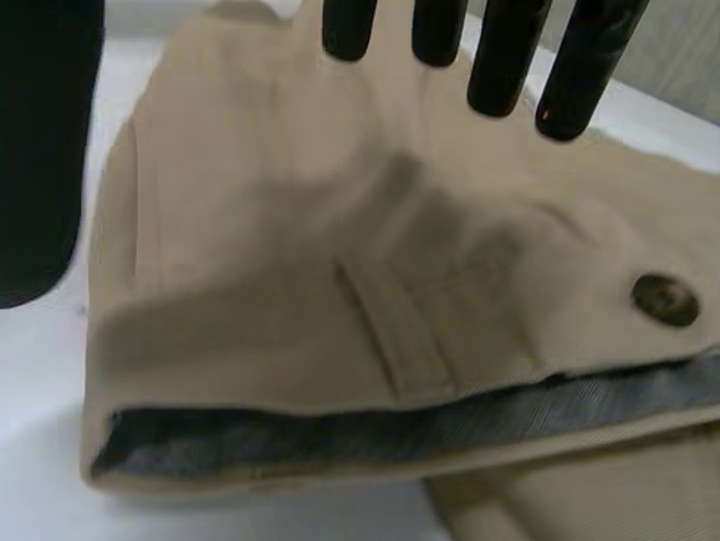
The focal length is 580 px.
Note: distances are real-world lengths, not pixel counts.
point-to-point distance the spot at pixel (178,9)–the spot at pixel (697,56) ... 54.8 cm
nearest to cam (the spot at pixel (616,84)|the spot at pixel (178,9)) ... the spot at pixel (178,9)
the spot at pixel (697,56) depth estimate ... 62.1 cm
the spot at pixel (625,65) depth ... 66.8 cm
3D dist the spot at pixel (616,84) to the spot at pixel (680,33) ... 8.0 cm
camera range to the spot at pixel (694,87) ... 63.3 cm
